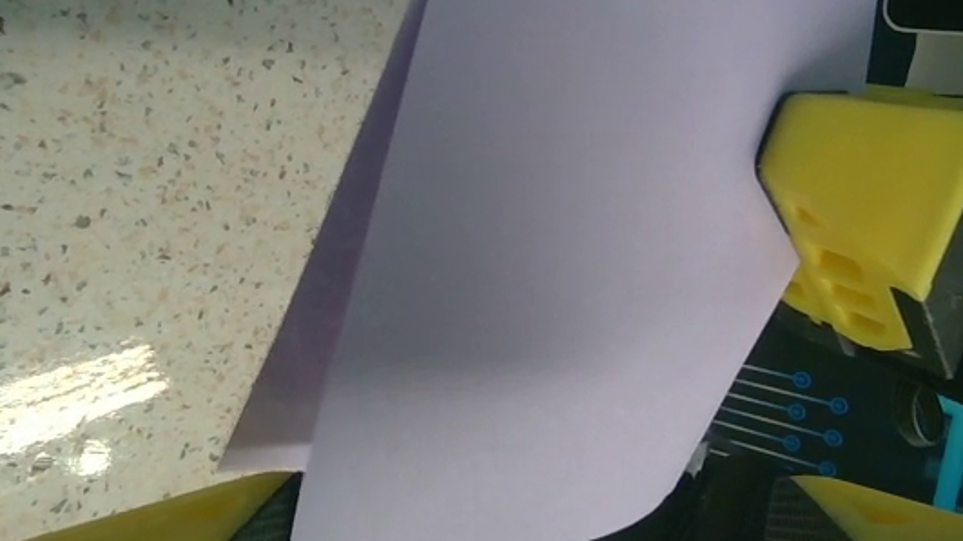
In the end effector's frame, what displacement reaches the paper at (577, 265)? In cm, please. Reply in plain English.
To get to the paper at (577, 265): 0.5 cm to the right, 2.2 cm up and 2.6 cm forward.
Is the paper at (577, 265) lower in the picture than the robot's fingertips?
No.
